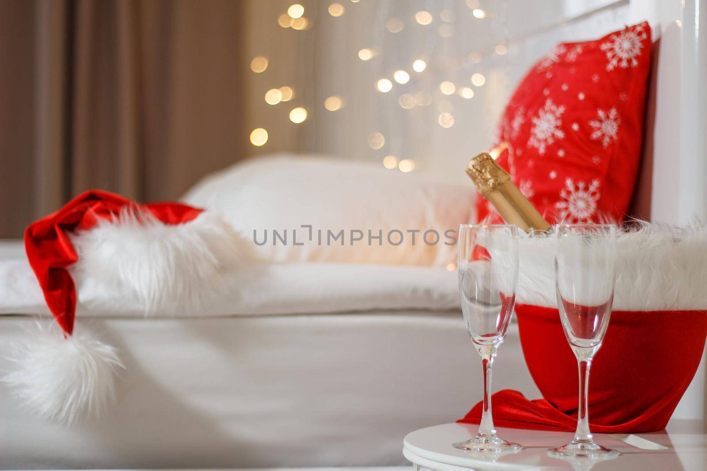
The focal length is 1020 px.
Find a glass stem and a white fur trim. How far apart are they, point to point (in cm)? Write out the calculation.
Glass stem: pixel (487, 390), depth: about 103.6 cm
White fur trim: pixel (157, 258), depth: about 134.8 cm
Gap in the image plane: about 41.6 cm
Depth gap = 134.8 - 103.6 = 31.2 cm
Total distance = sqrt(gap in the image plane^2 + depth gap^2) = sqrt(41.6^2 + 31.2^2) = 52.0 cm
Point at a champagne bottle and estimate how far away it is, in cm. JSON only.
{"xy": [503, 193], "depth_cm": 115.9}
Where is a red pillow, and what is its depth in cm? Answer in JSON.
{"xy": [578, 128], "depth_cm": 147.7}
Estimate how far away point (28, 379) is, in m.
1.320
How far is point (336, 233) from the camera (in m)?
1.628
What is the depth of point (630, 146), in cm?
145.1
